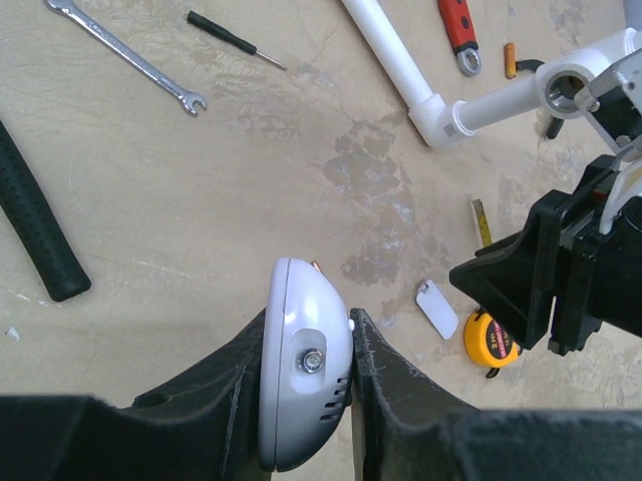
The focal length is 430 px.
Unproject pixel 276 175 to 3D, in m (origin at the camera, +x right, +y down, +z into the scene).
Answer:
(-0.034, -0.049, 0.332)

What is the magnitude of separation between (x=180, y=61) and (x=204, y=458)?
300 millimetres

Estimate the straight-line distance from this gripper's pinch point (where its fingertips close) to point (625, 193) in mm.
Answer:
159

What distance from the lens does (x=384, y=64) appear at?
391 mm

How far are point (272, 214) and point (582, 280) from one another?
208mm

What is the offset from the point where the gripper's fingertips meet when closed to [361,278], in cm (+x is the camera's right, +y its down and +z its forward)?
(3.5, 0.6, 21.2)

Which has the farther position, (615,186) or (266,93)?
(266,93)

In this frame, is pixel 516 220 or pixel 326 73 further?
pixel 516 220

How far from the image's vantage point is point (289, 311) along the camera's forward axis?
0.361 ft

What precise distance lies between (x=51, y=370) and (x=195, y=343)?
79 mm

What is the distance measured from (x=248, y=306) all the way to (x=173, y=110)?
0.472 ft

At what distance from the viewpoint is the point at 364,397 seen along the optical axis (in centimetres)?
10.2

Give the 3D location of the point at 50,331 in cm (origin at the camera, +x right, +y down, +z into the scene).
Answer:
(-15.1, 5.1, 24.6)

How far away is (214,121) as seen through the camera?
31.2 centimetres

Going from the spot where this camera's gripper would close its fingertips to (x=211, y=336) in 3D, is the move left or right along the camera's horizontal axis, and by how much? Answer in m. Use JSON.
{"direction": "left", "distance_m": 0.072}

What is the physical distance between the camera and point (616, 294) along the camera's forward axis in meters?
0.21

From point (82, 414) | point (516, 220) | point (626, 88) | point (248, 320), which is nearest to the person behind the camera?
point (82, 414)

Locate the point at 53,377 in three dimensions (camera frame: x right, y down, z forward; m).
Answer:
(-0.149, 0.076, 0.244)

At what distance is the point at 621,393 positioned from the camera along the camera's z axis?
560mm

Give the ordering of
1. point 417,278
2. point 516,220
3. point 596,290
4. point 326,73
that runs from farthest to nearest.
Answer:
point 516,220 → point 417,278 → point 326,73 → point 596,290

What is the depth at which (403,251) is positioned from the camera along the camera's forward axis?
1.275ft

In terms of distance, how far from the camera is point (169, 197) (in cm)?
28.9

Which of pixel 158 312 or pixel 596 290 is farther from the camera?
pixel 158 312

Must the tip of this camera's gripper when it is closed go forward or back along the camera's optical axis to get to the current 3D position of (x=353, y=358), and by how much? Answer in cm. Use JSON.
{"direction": "back", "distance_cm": 3.0}

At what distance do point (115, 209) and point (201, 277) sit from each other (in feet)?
0.22

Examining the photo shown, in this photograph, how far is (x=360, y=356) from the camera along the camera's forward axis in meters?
0.12

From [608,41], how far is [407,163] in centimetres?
18.1
